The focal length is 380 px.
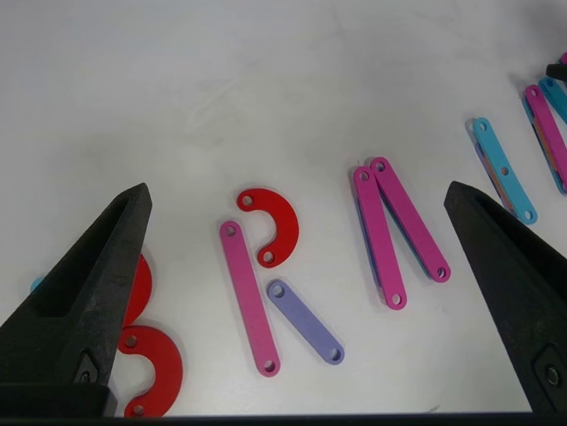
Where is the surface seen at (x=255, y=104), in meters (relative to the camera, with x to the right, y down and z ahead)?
(-0.026, -0.098, 0.344)

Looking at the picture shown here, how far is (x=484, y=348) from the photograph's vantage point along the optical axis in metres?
0.364

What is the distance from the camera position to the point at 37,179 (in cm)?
28.7

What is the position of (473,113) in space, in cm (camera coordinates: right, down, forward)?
(20.1, -10.5, 40.6)

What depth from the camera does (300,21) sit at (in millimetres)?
372

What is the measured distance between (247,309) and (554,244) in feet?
1.089

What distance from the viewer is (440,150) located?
1.271 feet

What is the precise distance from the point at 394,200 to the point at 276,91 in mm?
148

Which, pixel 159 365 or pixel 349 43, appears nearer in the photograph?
pixel 159 365

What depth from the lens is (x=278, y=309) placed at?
316 mm

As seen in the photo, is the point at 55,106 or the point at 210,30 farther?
the point at 210,30

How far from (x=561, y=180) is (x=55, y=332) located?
487 mm

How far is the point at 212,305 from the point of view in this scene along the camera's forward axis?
30.5 centimetres

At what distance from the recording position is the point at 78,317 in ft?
0.243

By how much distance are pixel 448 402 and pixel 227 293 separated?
223 mm

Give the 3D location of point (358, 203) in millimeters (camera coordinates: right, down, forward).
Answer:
(68, -9, 353)

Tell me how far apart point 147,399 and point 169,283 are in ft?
0.277

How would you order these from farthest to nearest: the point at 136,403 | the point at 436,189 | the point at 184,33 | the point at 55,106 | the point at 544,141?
the point at 544,141 > the point at 436,189 > the point at 184,33 > the point at 55,106 > the point at 136,403

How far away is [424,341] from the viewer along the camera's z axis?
1.146 feet

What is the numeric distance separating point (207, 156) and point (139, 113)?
6.7 centimetres

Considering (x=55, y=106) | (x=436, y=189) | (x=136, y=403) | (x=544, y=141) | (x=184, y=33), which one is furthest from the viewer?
(x=544, y=141)

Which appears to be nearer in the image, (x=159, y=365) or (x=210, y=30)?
(x=159, y=365)

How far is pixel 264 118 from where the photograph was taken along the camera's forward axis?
1.129 feet
